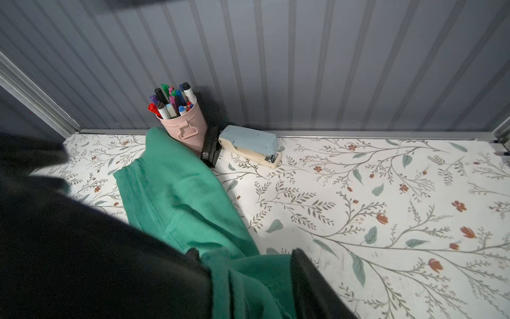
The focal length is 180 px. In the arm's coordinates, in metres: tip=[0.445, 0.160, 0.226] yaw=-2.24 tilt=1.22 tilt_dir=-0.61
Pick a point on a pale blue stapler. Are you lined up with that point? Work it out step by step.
Pale blue stapler: pixel (250, 143)
Spot straight below the gripper: (271, 305)
Offset right in the image ≈ -0.020 m
Offset up in the image ≈ 0.246 m
Image right, in the arm's axes = (cos(yaw), sin(yaw)) = (cos(-2.24), sin(-2.24)) = (-0.620, -0.784)
Image up, in the arm's axes = (-sin(yaw), cos(yaw)) = (0.784, -0.620)
Move = offset right · image right + offset up · image up = -0.020 · (-0.620, -0.784) + 0.246 · (0.784, -0.620) = (0.205, -0.137) m
Target = tip + move = (0.445, 0.160) + (0.205, -0.137) = (0.650, 0.023) m
Distance to move = √(0.205² + (-0.137)²) = 0.247 m
Lined up (within 0.02 m)? 0.247 ≥ 0.02, so no
